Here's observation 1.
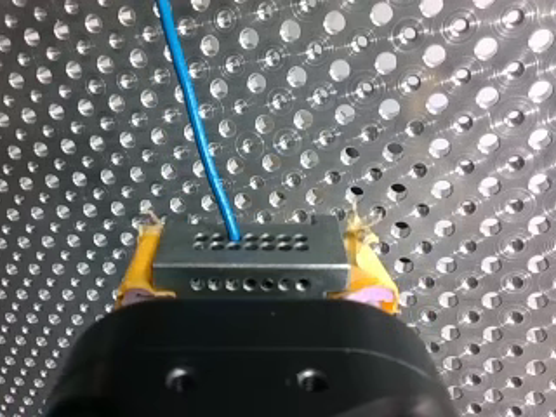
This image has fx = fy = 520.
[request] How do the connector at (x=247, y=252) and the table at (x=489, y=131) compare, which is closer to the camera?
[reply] the connector
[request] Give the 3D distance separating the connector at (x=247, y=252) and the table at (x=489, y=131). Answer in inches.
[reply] about 6.1 inches
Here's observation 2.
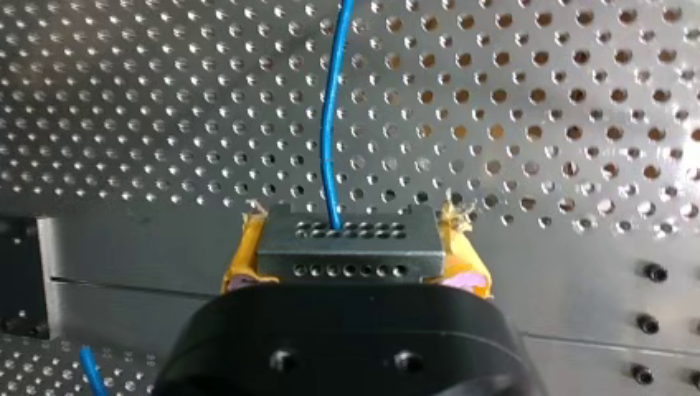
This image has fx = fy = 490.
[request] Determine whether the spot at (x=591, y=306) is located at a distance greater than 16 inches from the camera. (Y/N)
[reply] N
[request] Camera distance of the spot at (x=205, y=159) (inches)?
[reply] about 13.3 inches
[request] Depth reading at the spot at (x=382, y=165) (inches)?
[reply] about 12.0 inches
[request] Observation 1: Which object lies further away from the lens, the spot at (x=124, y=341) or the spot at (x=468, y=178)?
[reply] the spot at (x=468, y=178)
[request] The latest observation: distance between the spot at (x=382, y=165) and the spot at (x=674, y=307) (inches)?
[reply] about 7.2 inches
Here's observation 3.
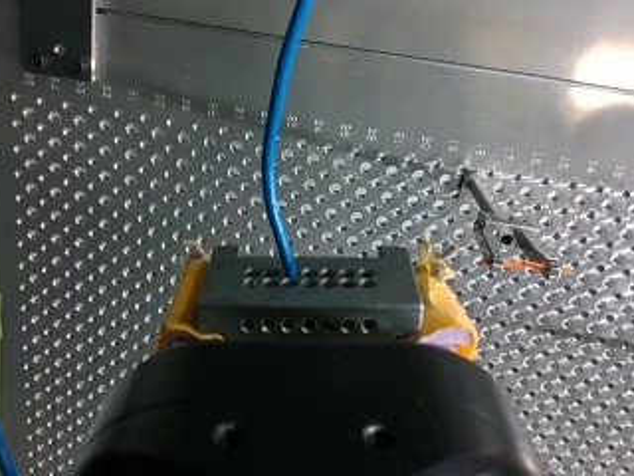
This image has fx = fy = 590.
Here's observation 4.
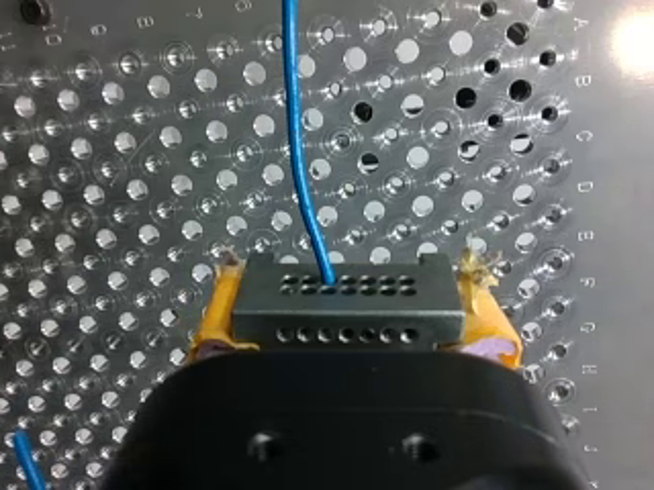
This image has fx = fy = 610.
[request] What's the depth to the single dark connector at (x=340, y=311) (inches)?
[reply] about 4.4 inches
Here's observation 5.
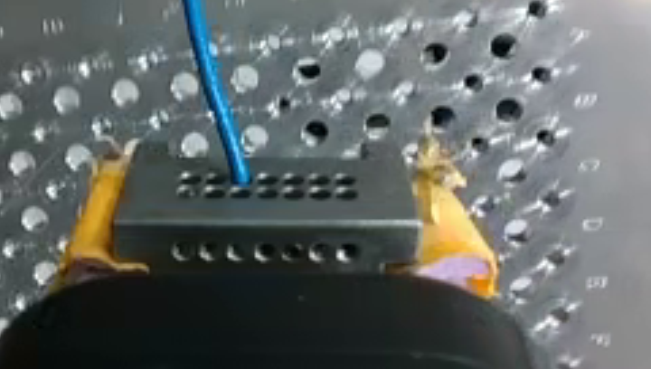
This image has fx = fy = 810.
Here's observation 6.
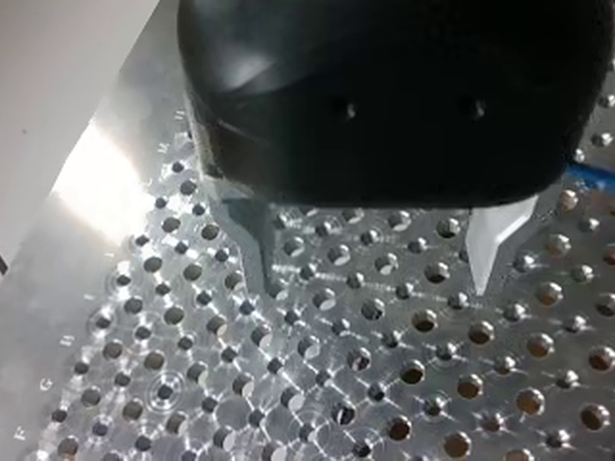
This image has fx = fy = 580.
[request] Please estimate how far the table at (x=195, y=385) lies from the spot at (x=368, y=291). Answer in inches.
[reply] about 3.0 inches
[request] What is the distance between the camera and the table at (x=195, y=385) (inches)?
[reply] about 9.0 inches
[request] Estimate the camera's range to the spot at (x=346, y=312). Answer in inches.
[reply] about 8.9 inches
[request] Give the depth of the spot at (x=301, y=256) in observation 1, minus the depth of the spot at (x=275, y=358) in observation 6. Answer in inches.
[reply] -4.4 inches
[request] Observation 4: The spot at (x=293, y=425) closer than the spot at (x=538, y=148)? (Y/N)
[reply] Y
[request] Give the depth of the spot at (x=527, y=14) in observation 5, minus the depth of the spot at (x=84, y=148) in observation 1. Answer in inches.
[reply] -1.7 inches
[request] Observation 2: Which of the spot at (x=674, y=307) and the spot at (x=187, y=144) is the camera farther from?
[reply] the spot at (x=187, y=144)
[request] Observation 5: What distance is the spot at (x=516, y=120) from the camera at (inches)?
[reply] about 10.1 inches
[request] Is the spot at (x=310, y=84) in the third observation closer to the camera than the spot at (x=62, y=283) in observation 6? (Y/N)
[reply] N
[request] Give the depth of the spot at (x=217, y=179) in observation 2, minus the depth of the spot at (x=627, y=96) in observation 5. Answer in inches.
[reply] 3.4 inches
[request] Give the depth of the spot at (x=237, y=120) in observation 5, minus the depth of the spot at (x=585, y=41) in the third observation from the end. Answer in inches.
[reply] 1.6 inches
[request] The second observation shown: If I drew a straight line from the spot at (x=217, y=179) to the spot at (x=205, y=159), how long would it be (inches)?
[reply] about 0.6 inches
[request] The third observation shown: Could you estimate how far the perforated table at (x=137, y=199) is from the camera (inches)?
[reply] about 18.5 inches
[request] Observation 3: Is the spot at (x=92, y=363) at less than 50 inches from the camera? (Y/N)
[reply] Y
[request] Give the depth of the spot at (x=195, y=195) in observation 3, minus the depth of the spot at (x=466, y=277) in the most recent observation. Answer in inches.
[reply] 9.6 inches
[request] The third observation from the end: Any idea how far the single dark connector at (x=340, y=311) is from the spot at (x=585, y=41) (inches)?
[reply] about 6.5 inches
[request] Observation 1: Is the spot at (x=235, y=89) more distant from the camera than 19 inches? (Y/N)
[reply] N
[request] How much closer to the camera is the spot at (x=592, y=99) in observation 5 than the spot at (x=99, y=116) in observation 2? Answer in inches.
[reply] 3.9 inches
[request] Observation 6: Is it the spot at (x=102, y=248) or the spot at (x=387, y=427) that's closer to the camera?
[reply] the spot at (x=387, y=427)
